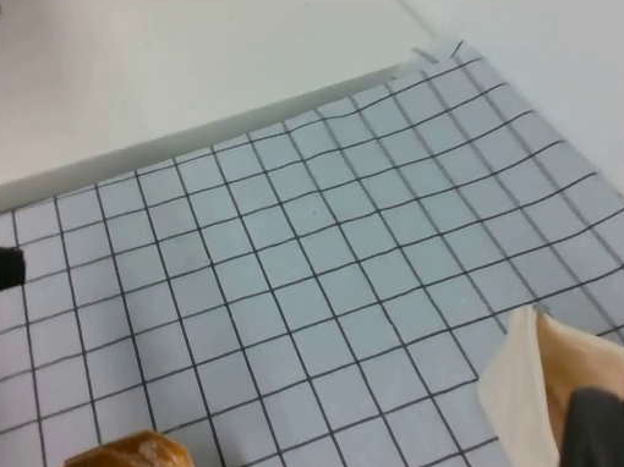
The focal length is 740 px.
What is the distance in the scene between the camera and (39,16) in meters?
0.926

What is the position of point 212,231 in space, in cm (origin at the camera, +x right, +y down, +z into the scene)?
(-9.5, -0.2, 70.5)

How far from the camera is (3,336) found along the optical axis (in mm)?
628

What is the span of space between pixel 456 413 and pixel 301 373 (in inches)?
4.97

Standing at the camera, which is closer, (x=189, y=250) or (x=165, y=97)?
(x=189, y=250)

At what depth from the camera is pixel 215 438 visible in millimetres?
560

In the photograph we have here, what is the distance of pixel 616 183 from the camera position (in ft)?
2.333

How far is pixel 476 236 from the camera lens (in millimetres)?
690

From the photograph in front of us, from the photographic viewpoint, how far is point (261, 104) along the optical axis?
31.95 inches

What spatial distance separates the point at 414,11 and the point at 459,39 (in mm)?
79

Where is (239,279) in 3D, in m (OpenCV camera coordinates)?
(-0.065, 0.041, 0.666)

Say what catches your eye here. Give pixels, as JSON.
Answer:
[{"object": "open pouch", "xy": [520, 388]}]

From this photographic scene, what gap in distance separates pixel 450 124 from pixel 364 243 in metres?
0.190

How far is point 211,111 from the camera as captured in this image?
80.5 centimetres

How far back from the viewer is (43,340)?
2.043 ft

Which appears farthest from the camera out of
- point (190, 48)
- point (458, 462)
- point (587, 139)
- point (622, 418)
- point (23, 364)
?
point (190, 48)

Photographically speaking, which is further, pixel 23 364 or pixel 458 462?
pixel 23 364

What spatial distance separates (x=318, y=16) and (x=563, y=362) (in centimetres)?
57.7
